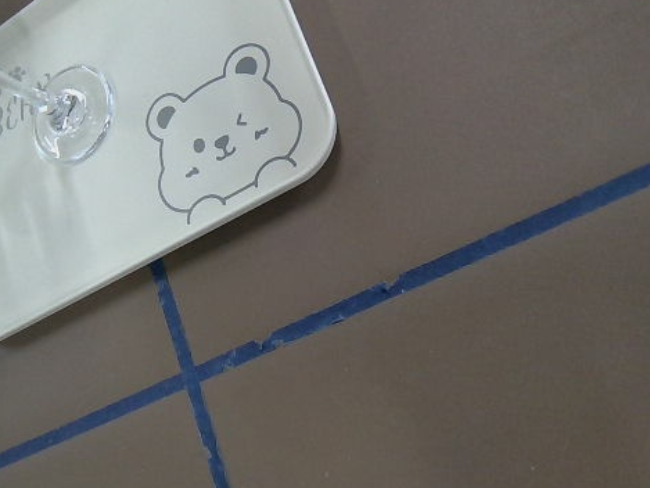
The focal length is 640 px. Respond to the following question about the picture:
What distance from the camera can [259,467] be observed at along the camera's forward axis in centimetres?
35.0

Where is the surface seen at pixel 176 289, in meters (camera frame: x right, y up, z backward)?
(-0.091, -0.028, -0.389)

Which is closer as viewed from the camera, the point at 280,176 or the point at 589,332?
the point at 589,332

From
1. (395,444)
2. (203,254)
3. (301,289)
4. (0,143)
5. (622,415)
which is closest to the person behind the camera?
(622,415)

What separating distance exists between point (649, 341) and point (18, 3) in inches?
18.94

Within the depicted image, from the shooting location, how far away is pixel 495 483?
1.000ft

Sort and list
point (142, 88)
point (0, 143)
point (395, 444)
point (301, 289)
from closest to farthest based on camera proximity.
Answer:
point (395, 444) < point (301, 289) < point (142, 88) < point (0, 143)

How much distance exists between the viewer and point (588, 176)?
314 millimetres

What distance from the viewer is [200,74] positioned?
0.41 meters

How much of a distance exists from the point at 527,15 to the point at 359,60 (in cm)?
9.1

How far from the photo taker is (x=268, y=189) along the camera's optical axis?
365 mm

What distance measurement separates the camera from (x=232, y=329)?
0.37 metres

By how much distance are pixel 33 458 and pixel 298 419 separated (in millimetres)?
193

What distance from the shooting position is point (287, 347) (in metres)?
0.36

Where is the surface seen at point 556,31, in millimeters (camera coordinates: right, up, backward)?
(116, 107, -332)

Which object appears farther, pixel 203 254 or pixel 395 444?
pixel 203 254

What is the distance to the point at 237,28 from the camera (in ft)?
1.32

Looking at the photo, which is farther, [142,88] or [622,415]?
[142,88]

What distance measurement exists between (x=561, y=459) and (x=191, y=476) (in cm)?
20.1

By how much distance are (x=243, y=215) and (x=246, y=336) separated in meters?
0.07

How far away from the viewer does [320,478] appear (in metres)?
0.34

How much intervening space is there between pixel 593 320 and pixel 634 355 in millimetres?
22

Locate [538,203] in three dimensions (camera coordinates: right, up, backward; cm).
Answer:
(10.5, 2.0, -32.1)
